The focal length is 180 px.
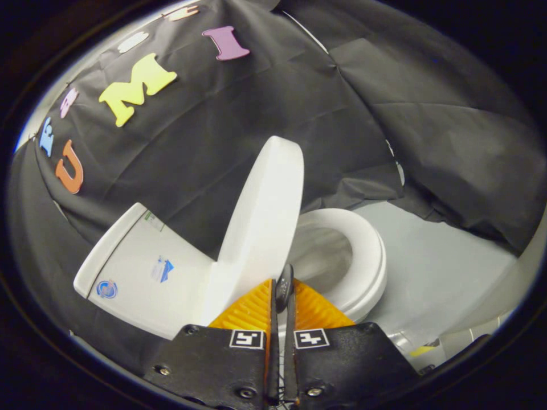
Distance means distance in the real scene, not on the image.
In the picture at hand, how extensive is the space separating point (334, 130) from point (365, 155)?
23.1cm

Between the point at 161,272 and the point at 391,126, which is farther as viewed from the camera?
the point at 391,126

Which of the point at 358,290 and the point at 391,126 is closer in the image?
the point at 358,290

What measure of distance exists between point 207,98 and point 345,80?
2.123ft

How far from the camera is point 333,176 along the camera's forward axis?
1006mm

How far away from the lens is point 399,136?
1.978ft

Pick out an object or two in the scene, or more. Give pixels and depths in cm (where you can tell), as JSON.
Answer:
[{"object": "pale grey floor", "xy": [442, 267]}, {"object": "white ceramic toilet tank", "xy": [140, 267], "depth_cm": 32.2}, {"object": "white ring-shaped toilet seat", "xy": [368, 255]}, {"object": "white oval plastic toilet lid", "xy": [261, 221]}, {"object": "black cloth booth wall", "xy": [255, 97], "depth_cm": 70.8}]

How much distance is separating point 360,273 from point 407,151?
67.4 centimetres

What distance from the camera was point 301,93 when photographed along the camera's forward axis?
71.2cm

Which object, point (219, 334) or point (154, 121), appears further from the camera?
point (154, 121)

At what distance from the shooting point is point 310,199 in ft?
3.59

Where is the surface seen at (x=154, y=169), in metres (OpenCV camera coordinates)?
(-0.615, -0.211, 0.779)

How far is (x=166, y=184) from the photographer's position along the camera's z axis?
845 mm

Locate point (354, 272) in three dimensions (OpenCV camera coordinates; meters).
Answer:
(0.157, 0.152, 0.313)

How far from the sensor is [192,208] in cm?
97.2

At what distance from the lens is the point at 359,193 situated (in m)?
1.01

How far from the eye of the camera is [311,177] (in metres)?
1.01

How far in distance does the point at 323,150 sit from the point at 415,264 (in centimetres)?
77.9
